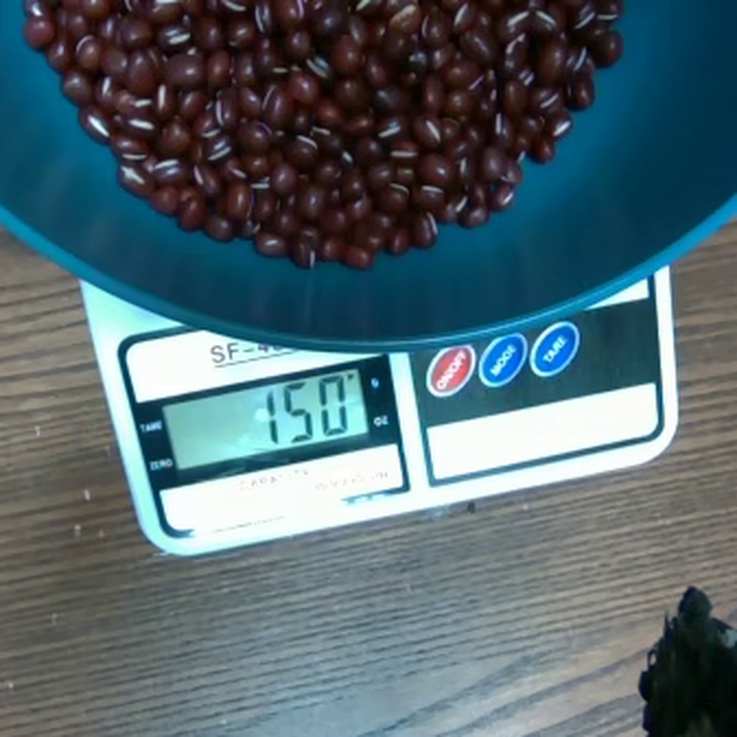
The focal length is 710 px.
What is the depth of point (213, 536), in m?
0.195
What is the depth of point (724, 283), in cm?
21.1
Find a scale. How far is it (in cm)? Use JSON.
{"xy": [283, 440], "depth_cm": 19.0}
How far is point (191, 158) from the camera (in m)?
0.148
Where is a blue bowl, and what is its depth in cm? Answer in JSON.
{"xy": [720, 88], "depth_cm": 12.5}
